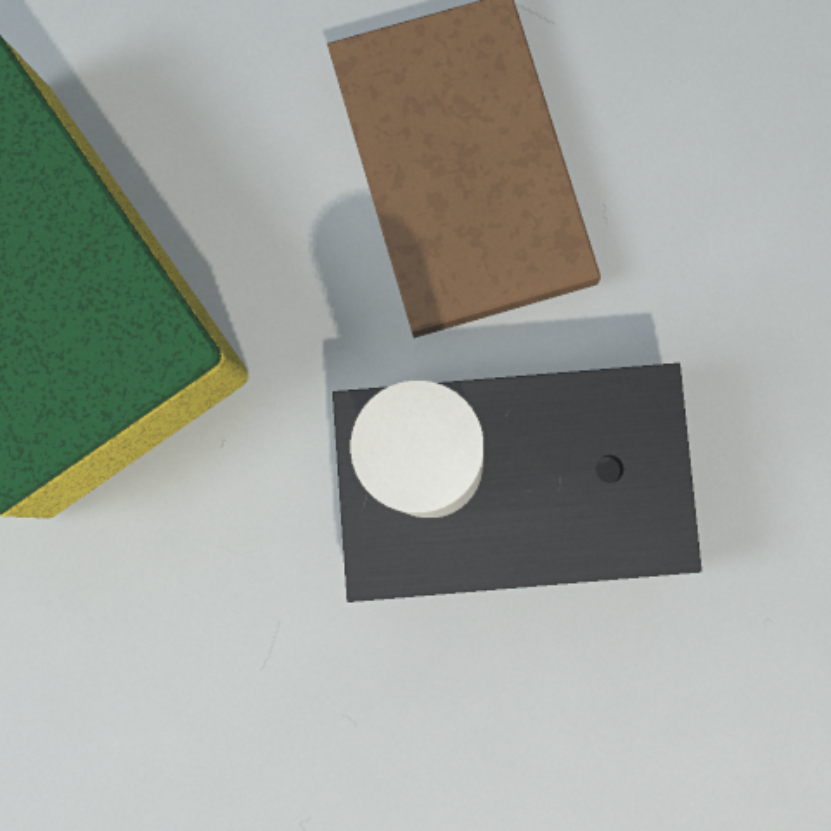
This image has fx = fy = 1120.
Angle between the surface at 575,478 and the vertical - 90 degrees
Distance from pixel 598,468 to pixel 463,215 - 7.9 centimetres
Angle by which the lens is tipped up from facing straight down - 7 degrees
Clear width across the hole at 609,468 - 0.7 centimetres
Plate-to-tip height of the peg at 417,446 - 5.9 centimetres
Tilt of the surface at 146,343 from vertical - 90 degrees
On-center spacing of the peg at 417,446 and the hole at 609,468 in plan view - 4.6 centimetres
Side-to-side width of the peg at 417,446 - 2.7 centimetres
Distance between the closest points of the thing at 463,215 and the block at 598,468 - 1.6 centimetres
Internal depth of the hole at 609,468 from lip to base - 0.8 centimetres
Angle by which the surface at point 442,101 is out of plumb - 90 degrees
